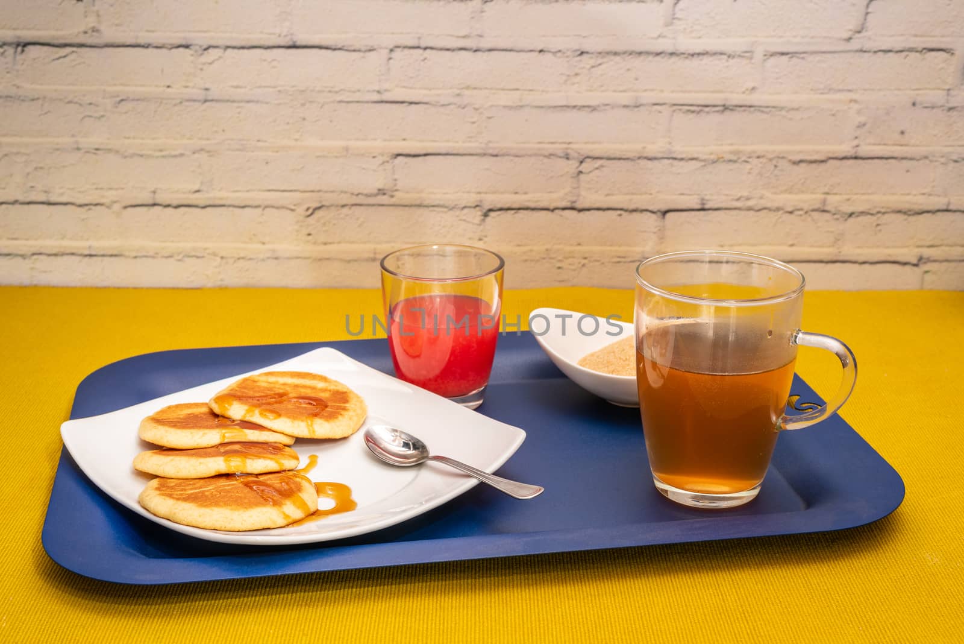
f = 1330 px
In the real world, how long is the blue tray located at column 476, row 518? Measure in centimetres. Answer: 42.2 cm
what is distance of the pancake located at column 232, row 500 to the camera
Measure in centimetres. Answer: 61.9 cm
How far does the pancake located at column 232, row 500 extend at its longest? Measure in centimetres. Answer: 8.4 cm
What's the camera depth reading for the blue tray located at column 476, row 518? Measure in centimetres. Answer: 65.4 cm
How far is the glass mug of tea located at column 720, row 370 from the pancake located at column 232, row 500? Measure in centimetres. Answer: 23.8 cm
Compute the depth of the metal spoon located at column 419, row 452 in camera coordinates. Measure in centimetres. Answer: 68.2 cm
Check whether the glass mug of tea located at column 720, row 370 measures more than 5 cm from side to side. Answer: yes
